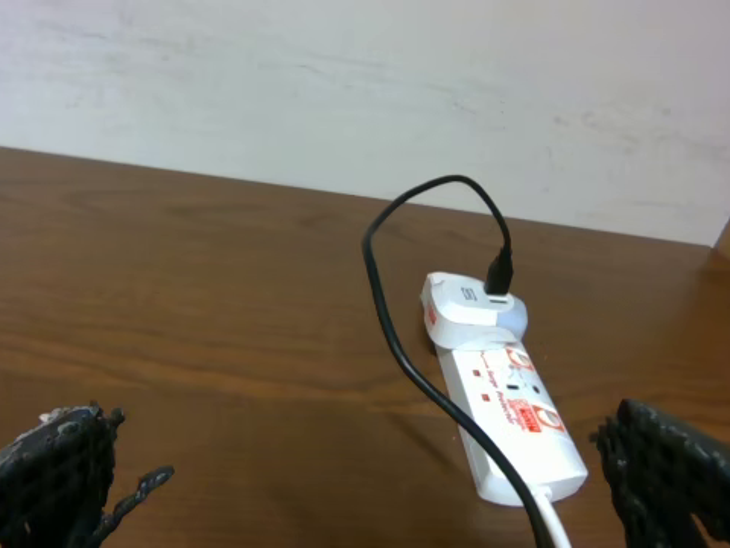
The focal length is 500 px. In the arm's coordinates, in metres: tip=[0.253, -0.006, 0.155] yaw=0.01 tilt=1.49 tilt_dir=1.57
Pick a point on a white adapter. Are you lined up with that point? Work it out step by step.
White adapter: at (473, 320)
Where the gripper would land, going straight down: below the picture
Error right in the picture ≈ 0.100 m
Error up in the picture ≈ 0.217 m
Picture right, in the arm's axes = (cos(yaw), sin(yaw)) = (cos(0.01), sin(0.01)) = (1.000, 0.010)
Picture up, in the arm's axes = (-sin(yaw), cos(yaw)) = (-0.010, 1.000)
Move = error right · picture right + error up · picture up = 0.100 · (1.000, 0.010) + 0.217 · (-0.010, 1.000) = (0.098, 0.218) m
New position = tip + move = (0.253, -0.006) + (0.098, 0.218) = (0.351, 0.212) m
Length of the move = √(0.098² + 0.218²) = 0.239 m
Lined up (within 0.02 m)? 0.239 ≥ 0.02, so no
